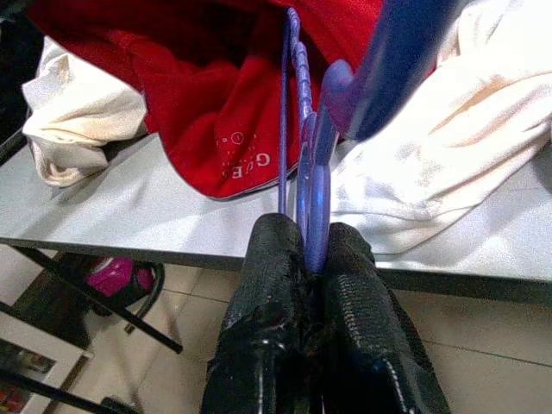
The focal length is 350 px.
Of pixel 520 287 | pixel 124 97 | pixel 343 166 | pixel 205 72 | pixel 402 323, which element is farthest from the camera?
pixel 124 97

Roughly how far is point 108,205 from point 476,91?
1.010ft

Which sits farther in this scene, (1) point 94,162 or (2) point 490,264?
(1) point 94,162

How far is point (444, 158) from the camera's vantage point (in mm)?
138

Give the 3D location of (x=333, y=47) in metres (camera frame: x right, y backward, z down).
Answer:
(0.026, -0.165, -0.074)

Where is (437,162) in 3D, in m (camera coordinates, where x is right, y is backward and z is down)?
(0.063, -0.138, -0.017)

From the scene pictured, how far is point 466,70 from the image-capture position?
14.4 cm

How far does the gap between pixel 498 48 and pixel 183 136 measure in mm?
182

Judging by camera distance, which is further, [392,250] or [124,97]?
[124,97]

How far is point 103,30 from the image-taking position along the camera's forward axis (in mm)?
189

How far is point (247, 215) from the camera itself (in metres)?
0.213

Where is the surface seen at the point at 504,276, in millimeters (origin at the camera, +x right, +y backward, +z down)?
(80, -124, 25)

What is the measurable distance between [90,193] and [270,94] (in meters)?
0.248

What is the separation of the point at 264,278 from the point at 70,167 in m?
0.416

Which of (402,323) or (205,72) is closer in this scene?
(402,323)

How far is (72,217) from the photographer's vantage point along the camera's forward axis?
0.344 metres

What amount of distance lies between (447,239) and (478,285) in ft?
0.068

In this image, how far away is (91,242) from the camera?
0.293 m

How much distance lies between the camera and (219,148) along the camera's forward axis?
0.765 ft

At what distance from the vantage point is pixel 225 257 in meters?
0.202

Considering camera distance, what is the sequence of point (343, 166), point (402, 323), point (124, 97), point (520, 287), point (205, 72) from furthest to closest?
point (124, 97), point (205, 72), point (343, 166), point (520, 287), point (402, 323)

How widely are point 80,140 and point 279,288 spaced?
409 mm

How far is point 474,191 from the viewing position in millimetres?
144
